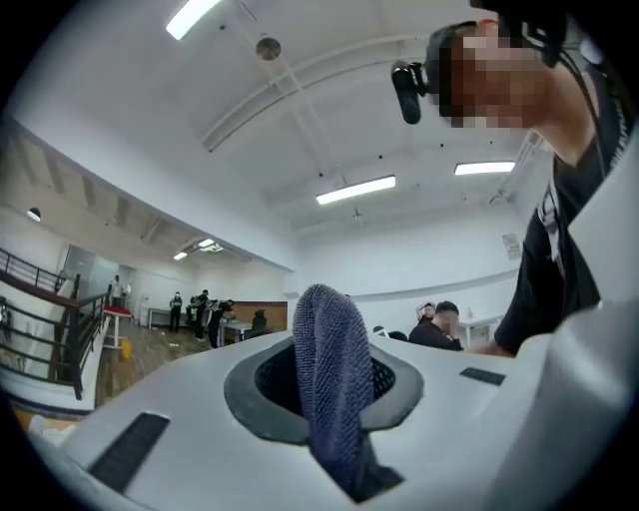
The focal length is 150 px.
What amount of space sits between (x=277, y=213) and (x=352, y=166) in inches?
73.96

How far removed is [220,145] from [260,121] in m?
0.762

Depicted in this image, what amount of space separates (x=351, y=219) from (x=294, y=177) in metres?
1.521

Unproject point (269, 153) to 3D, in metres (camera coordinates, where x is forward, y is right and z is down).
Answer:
(2.112, -0.834, -1.658)

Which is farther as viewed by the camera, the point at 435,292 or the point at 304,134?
the point at 435,292

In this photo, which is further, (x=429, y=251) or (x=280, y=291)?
(x=280, y=291)

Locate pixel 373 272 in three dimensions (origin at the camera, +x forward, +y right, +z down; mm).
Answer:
(3111, 1137, 379)

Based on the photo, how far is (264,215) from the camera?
2884 mm

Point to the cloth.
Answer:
(332, 369)

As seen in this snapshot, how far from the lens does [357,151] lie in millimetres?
2102

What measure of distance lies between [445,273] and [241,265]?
5571 millimetres

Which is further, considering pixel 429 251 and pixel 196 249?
pixel 196 249

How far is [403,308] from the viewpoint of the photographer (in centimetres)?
275.3

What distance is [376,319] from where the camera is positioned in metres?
2.886

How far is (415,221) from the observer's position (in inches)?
118.09

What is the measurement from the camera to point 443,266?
257.6 cm

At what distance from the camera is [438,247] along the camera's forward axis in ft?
8.842

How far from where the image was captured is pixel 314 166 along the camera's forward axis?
2401 mm
